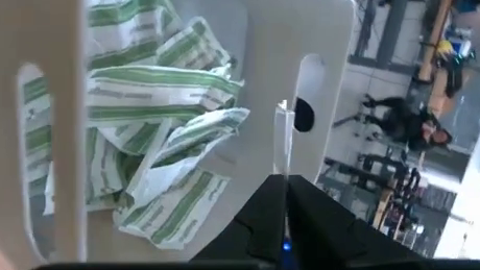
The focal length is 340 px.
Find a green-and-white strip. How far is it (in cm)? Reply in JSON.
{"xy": [138, 93], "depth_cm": 13.8}
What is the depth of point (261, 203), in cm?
8.3
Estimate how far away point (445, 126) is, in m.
3.327
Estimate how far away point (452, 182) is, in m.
3.448
